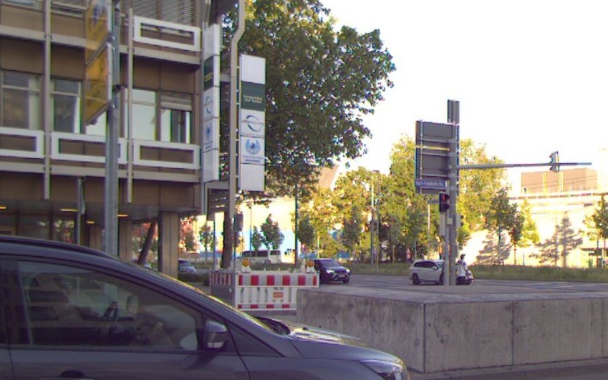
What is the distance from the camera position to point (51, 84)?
2696 centimetres

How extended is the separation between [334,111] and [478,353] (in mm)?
28880

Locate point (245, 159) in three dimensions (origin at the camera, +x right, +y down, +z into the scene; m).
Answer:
(-2.18, -1.14, 28.46)

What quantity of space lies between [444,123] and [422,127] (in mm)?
1012

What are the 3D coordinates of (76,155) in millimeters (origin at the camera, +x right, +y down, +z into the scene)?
(-7457, -1040, 24996)

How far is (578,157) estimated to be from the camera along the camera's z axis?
102ft

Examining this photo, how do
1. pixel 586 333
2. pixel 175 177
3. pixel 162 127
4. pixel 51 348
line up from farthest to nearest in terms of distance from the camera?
pixel 162 127 > pixel 175 177 > pixel 586 333 > pixel 51 348

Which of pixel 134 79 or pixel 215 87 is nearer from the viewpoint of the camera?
pixel 134 79

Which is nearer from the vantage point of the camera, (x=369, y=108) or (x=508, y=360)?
(x=508, y=360)

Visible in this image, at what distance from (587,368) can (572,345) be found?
1.35 feet

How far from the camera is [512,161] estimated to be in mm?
29334

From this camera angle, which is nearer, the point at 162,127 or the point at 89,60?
the point at 89,60

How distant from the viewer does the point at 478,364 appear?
7645 millimetres

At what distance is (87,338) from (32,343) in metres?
0.23

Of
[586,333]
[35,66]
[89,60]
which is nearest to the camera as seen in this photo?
[586,333]

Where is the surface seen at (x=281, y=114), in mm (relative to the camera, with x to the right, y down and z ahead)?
(-1065, -3685, 37319)

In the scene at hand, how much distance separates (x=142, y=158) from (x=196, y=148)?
1.88 metres

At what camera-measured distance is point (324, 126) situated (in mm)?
37351

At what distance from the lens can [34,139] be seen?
77.1 feet

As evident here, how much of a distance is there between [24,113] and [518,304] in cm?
2066

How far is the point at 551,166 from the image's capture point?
30.6 metres

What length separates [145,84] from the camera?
1038 inches

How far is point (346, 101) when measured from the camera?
40.9m
